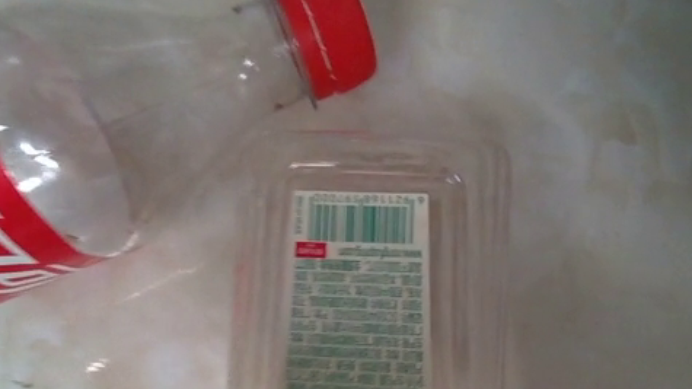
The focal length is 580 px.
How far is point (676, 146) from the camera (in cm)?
16.1
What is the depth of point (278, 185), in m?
0.114
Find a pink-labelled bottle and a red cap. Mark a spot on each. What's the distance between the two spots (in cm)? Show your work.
Pink-labelled bottle: pixel (47, 130), depth ≈ 12.1 cm
Red cap: pixel (319, 2), depth ≈ 12.8 cm
Gap across the image ≈ 6.5 cm
Depth gap = 12.8 − 12.1 = 0.7 cm
Straight-line distance = √(gap across the image² + depth gap²) = √(6.5² + 0.7²) = 6.5 cm
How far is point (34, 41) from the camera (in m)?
0.125
